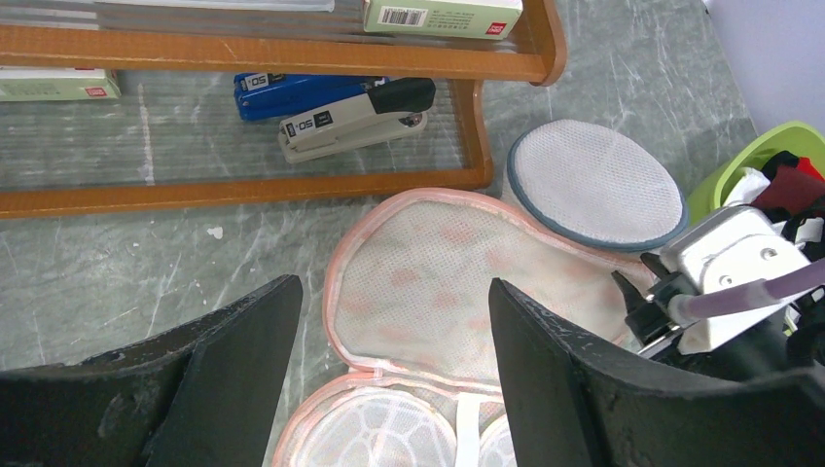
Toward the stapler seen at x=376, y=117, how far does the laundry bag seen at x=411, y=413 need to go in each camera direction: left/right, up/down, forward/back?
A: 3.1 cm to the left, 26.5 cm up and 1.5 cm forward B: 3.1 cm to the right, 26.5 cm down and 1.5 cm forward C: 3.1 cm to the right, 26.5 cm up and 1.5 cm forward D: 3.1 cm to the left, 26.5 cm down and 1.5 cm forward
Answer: A: 3.1 cm to the left, 26.5 cm up and 1.5 cm forward
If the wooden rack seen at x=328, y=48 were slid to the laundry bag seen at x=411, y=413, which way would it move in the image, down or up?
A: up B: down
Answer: B: down
